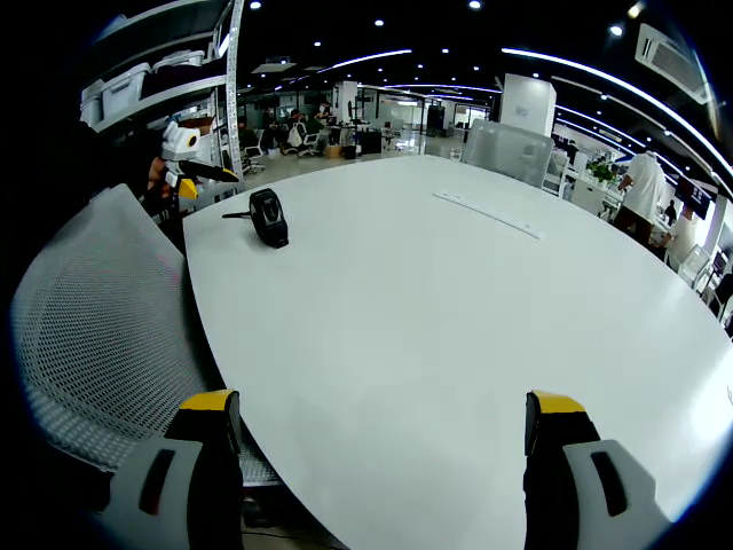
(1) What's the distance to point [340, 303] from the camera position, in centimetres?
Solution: 28.4 centimetres.
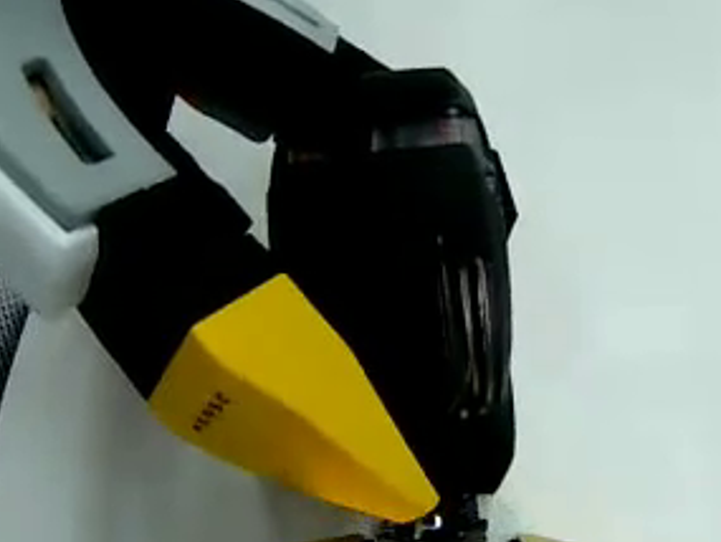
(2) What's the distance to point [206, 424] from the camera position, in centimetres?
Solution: 7.5 centimetres.
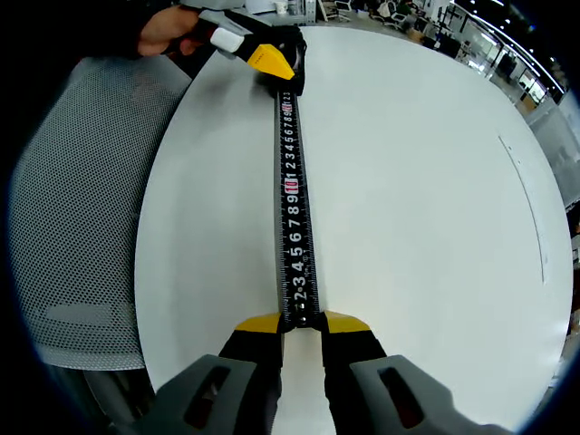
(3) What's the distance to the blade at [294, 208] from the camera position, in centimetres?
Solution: 13.2 centimetres.
